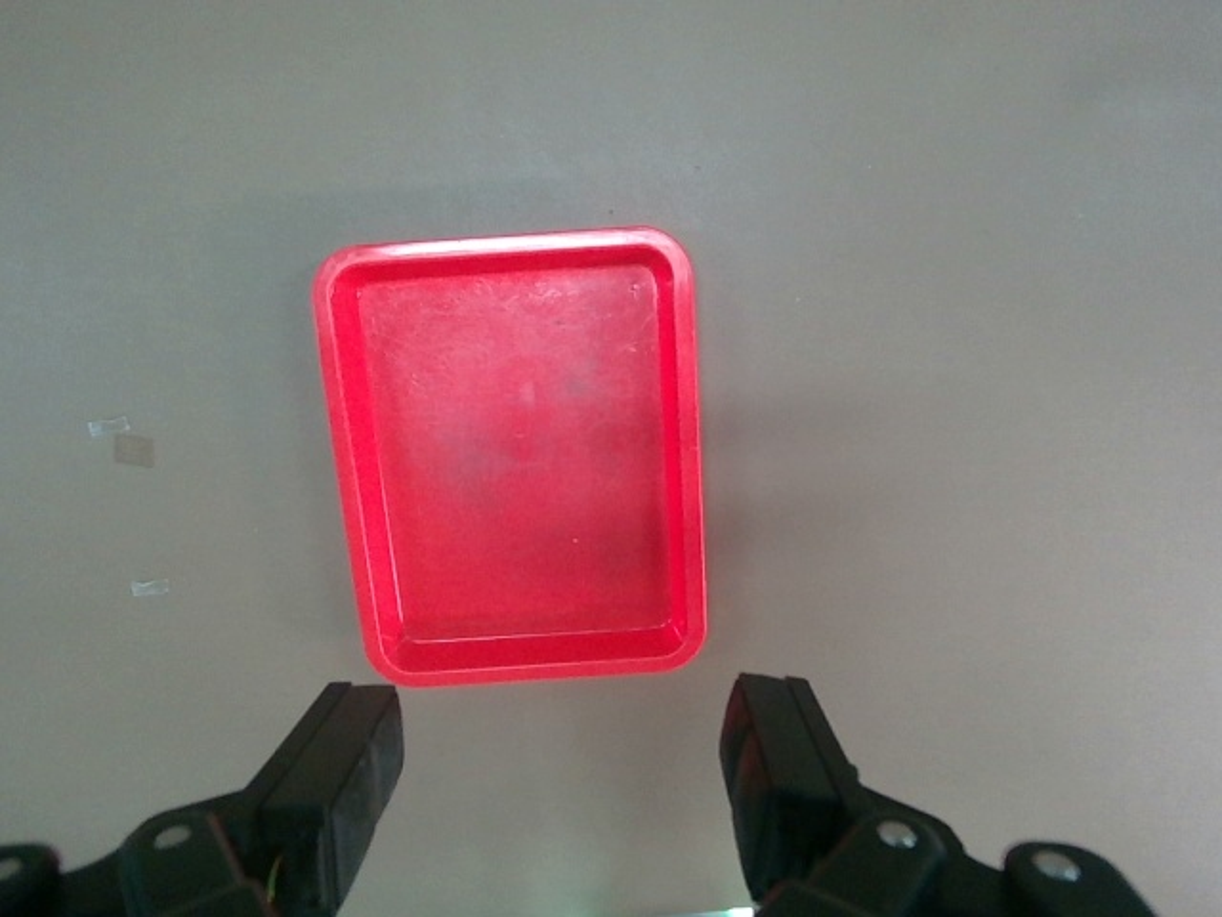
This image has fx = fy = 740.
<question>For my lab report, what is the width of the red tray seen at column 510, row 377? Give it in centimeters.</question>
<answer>26.3cm.</answer>
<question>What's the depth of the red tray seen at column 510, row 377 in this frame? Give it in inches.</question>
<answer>21.7in.</answer>
